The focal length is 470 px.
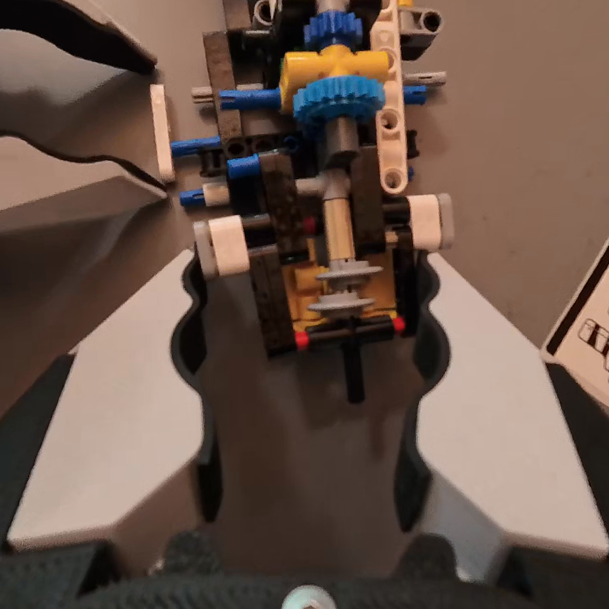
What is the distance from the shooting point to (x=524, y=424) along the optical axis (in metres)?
0.077

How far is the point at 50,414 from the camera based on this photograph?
79 millimetres

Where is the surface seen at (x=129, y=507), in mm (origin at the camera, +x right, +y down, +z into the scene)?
(-24, 27, 66)

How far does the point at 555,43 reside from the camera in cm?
17.5

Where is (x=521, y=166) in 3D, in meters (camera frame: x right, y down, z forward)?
(0.081, -0.052, 0.173)

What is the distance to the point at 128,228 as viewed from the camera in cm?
15.4

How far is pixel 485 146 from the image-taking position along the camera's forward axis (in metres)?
0.171

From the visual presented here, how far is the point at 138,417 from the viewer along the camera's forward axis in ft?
0.257

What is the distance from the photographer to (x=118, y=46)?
0.451ft

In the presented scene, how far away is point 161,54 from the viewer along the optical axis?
15.6 cm

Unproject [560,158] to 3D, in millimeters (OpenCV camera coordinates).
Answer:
(97, -56, 175)

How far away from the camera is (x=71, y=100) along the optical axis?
5.99 inches
